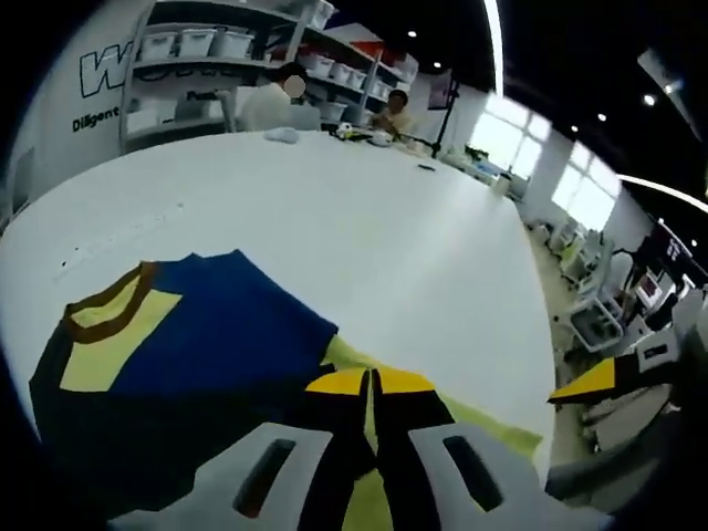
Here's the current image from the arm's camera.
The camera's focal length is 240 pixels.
Question: I'm trying to tell which is farther from the camera, the spot at pixel (321, 69) or the white table at (387, 221).
Answer: the spot at pixel (321, 69)

Question: Which of these is closer to the viewer: the spot at pixel (543, 167) or the blue garment at (210, 332)?
Answer: the blue garment at (210, 332)

Question: Is the spot at pixel (350, 128) set back farther from the camera than the spot at pixel (487, 134)? Reply YES or NO.
Answer: NO

